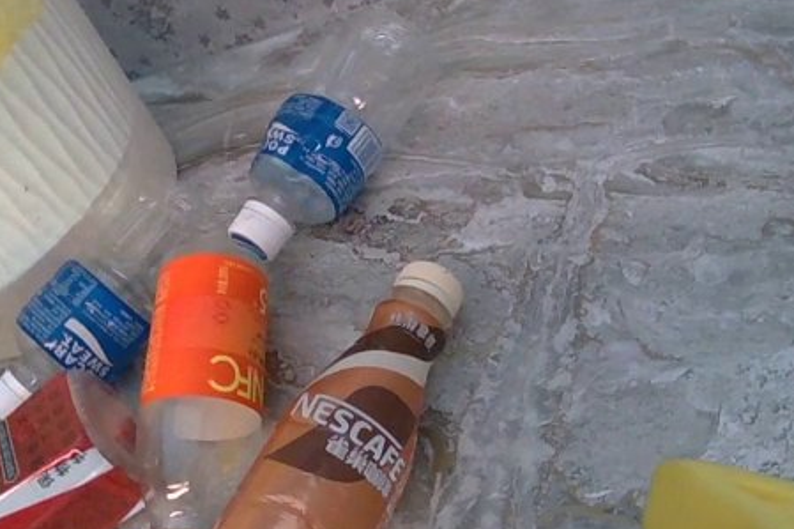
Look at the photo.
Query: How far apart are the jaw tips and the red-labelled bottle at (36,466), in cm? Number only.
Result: 24.8
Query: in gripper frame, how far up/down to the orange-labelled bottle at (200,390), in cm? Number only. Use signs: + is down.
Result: 11.9
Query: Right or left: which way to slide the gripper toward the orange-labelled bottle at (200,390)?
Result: left
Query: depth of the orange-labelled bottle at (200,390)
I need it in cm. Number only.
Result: 30.7
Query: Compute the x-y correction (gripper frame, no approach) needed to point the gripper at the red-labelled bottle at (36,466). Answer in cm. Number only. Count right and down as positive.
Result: -11.6, 14.7
